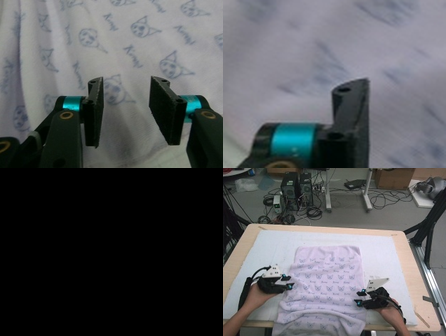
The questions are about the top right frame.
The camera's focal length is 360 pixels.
### Who's closer to the camera, the spot at (x=441, y=68) or the spot at (x=304, y=151)?
A: the spot at (x=441, y=68) B: the spot at (x=304, y=151)
B

### Need the closer of the spot at (x=347, y=130) and the spot at (x=373, y=9) to the camera.
A: the spot at (x=373, y=9) B: the spot at (x=347, y=130)
B

### In terms of distance to the camera, which is greater: the spot at (x=265, y=108) or the spot at (x=270, y=137)?
A: the spot at (x=270, y=137) B: the spot at (x=265, y=108)
B

### Along the viewing direction, how far away is the spot at (x=356, y=4)?
A: 10 centimetres B: 18 centimetres
B

